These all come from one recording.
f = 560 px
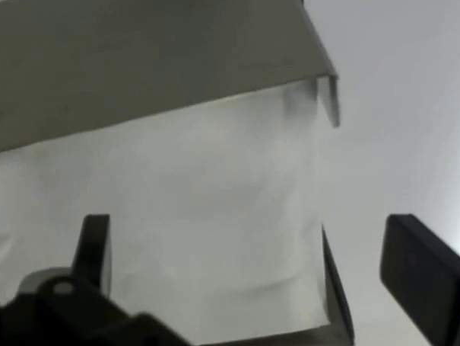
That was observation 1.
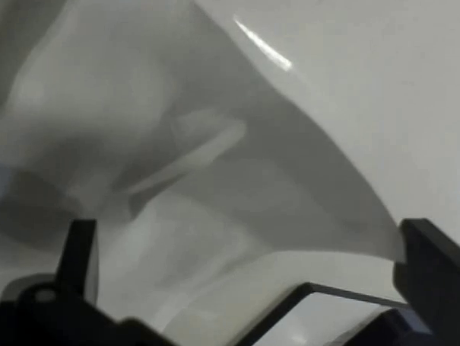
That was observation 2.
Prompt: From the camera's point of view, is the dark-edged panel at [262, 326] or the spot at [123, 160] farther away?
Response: The dark-edged panel at [262, 326]

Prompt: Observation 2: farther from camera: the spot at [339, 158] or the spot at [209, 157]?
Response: The spot at [339, 158]

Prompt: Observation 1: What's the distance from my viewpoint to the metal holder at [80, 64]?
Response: 0.183 metres

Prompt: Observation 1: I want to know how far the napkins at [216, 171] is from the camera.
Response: 0.184 metres

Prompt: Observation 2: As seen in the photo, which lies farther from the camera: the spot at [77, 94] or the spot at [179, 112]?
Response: The spot at [179, 112]

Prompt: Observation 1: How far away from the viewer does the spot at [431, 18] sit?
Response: 0.265 metres

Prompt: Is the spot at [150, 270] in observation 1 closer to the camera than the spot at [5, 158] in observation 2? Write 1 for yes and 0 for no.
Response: 0

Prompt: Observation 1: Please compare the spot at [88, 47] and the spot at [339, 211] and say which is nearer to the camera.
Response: The spot at [88, 47]

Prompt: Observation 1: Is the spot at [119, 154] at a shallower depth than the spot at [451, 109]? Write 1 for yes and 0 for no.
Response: 1

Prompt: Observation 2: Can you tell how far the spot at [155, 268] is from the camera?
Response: 0.197 metres

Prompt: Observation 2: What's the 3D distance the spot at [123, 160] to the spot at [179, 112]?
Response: 0.021 metres

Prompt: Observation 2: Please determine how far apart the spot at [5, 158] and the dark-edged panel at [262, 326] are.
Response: 0.167 metres

